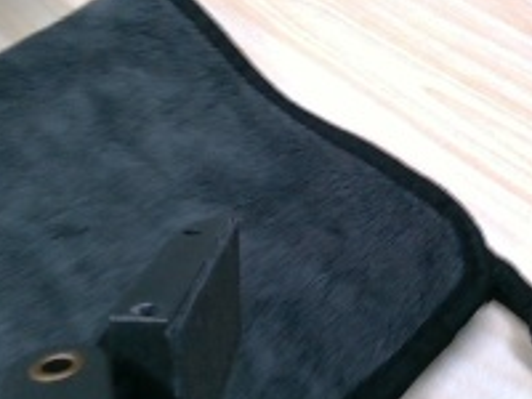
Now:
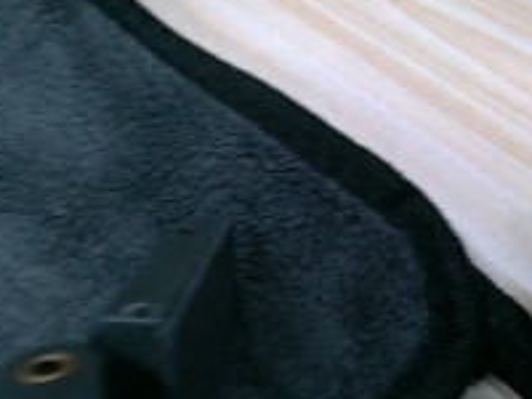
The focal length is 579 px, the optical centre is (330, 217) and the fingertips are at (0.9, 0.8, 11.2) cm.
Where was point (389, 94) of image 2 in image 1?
[429, 147]
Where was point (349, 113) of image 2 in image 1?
[409, 155]
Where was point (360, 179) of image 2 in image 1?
[423, 191]
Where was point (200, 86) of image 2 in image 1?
[322, 136]
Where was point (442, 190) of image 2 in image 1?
[466, 201]
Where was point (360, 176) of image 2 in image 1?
[423, 190]
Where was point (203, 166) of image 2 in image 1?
[326, 181]
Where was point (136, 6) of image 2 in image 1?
[273, 88]
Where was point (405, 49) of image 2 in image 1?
[436, 121]
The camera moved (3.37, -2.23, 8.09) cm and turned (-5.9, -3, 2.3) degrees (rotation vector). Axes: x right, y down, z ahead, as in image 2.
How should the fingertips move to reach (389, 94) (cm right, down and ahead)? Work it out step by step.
Same point in image 1: (429, 147)
Lens distortion: small
Corrected for the turn = (429, 147) rotated by (5.9, 3, -2.3) degrees = (458, 80)
Shift in x = 458 - 389 = 69 px
Pixels from centre = 458 - 330 = 128 px
Depth = (focal length * move right - pixels from centre * move ahead) / shift = (579 * 3.37 - 128 * 8.09) / 69 = (1951.23 - 1035.52) / 69 = 915.71 / 69 = 13.3 cm
Right of the camera = (x - centre x) * depth / focal length = (389 - 330) * 13.3 / 579 = 1.4 cm
Down from the camera = (y - centre y) * depth / focal length = (94 - 217) * 13.3 / 579 = -2.8 cm
Offset = (right, down, depth) - fingertips = (1.4, -2.8, 13.3) - (0.9, 0.8, 11.2) = (0.5, -3.6, 2.1) cm
Is that point where the fingertips would close? no
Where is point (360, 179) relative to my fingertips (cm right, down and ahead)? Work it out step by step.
Same point in image 1: (423, 191)
Lens distortion: small
Corrected for the turn = (423, 191) rotated by (5.9, 3, -2.3) degrees = (453, 126)
Shift in x = 453 - 360 = 93 px
Pixels from centre = 453 - 330 = 123 px
Depth = (focal length * move right - pixels from centre * move ahead) / shift = (579 * 3.37 - 123 * 8.09) / 93 = (1951.23 - 995.07) / 93 = 956.16 / 93 = 10.3 cm
Right of the camera = (x - centre x) * depth / focal length = (360 - 330) * 10.3 / 579 = 0.5 cm
Down from the camera = (y - centre y) * depth / focal length = (179 - 217) * 10.3 / 579 = -0.7 cm
Offset = (right, down, depth) - fingertips = (0.5, -0.7, 10.3) - (0.9, 0.8, 11.2) = (-0.4, -1.5, -0.9) cm
Is that point where the fingertips would close? maybe
